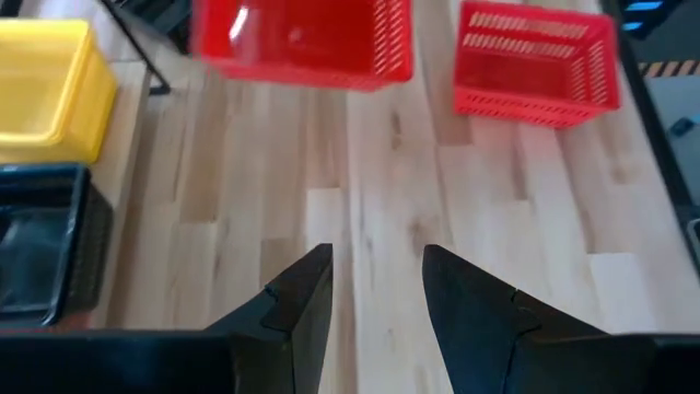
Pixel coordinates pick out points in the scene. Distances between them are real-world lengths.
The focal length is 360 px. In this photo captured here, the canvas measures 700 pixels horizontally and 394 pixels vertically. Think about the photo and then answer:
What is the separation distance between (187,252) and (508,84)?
0.384m

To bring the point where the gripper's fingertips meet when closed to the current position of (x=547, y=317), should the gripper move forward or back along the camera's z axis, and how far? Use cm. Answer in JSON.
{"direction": "back", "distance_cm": 4.7}

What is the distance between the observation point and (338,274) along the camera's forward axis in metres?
0.332

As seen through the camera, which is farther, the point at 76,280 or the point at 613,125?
the point at 613,125

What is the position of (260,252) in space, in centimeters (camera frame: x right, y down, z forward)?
(-8.8, 5.0, 34.0)

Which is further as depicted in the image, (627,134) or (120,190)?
(627,134)

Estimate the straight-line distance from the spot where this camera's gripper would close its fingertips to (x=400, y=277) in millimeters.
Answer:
229

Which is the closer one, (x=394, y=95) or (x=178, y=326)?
(x=178, y=326)

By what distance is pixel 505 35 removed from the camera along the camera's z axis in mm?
393

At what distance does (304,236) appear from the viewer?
34.4 cm

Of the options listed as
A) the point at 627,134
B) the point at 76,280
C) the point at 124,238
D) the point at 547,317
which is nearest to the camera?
the point at 547,317

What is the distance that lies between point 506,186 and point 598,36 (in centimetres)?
18.7

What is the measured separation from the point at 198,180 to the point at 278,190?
0.085 metres

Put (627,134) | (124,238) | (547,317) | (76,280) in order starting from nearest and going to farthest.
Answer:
1. (547,317)
2. (76,280)
3. (124,238)
4. (627,134)

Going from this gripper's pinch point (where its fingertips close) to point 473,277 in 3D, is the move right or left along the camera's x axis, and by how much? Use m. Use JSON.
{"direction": "right", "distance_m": 0.017}

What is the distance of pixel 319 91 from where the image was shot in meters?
0.401

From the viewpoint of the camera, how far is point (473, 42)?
1.323ft

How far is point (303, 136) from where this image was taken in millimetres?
382

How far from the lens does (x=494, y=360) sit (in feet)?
0.215

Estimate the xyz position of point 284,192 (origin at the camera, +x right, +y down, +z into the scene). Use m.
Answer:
(-0.069, -0.008, 0.360)

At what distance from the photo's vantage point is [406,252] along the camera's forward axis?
33.8cm

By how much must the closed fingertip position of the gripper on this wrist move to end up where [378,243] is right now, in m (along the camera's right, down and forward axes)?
(0.015, 0.022, 0.231)

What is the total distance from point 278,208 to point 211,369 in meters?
0.326

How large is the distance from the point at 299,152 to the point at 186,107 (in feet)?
0.468

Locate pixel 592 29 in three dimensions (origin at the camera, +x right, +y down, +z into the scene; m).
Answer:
(0.252, -0.180, 0.368)

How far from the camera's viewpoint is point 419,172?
365 mm

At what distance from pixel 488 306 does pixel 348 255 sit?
0.273 metres
